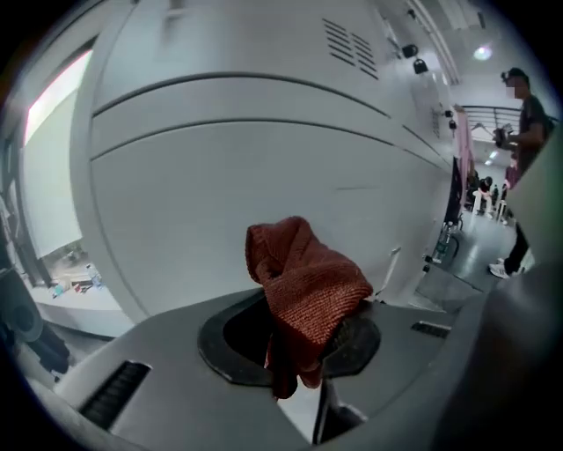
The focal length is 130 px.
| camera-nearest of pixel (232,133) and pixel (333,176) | pixel (232,133) |
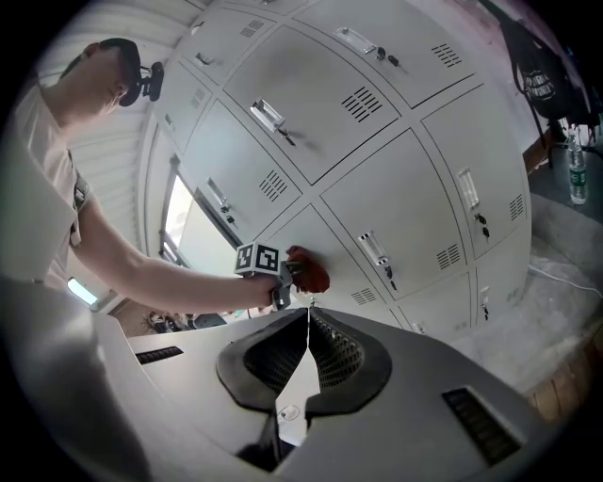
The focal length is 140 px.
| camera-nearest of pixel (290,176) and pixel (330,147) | pixel (330,147) |
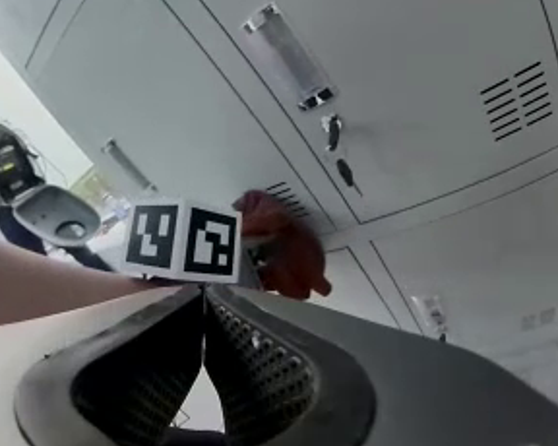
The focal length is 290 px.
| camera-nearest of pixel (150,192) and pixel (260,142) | pixel (260,142) |
